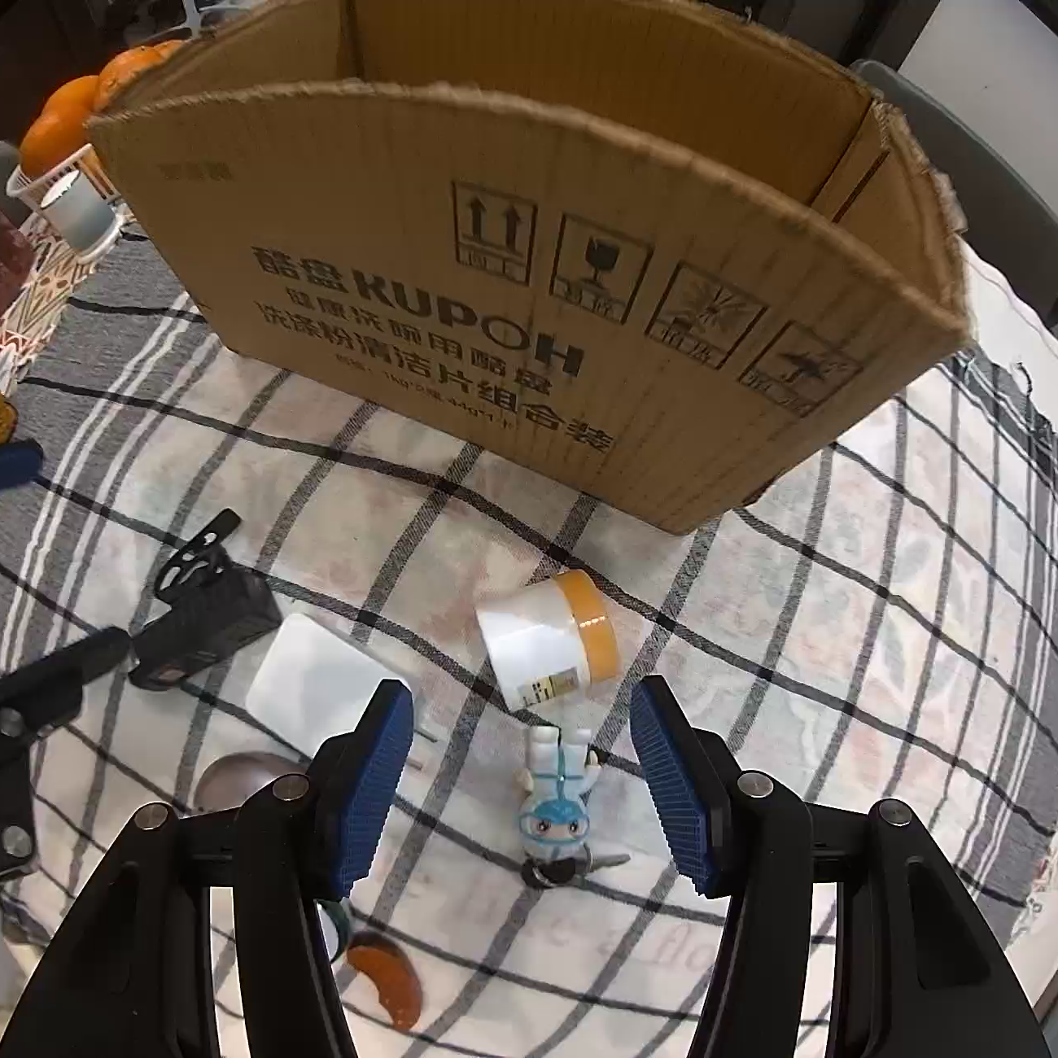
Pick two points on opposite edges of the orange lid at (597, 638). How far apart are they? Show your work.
Physical span ≈ 3.8 cm
Edges: (572, 569), (611, 677)
Span in pixels = √((611 - 572)² + (677 - 569)²) = 115 px
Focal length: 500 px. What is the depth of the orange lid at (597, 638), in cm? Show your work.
Depth = focal length · physical span / span in pixels = 500 · 3.8 / 115 = 16.5 cm
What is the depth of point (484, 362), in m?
0.127
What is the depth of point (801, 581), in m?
0.199
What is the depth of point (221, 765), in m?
0.153
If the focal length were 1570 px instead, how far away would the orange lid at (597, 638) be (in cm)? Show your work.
Depth = focal length · physical span / span in pixels = 1570 · 3.8 / 115 = 51.9 cm
